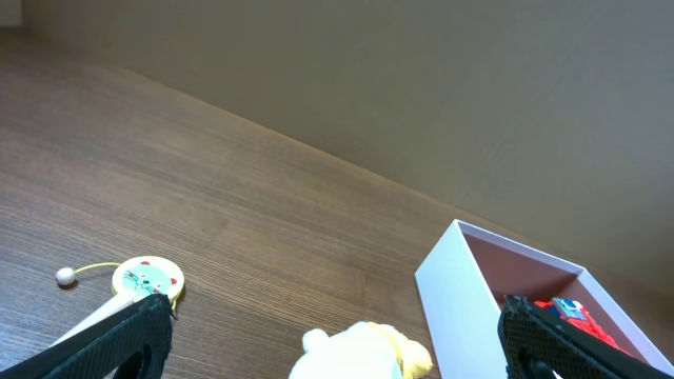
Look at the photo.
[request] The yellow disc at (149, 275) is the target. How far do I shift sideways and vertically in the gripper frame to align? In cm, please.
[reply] Left: 14.7 centimeters; down: 10.4 centimeters.
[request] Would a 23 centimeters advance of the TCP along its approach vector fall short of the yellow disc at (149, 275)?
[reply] No.
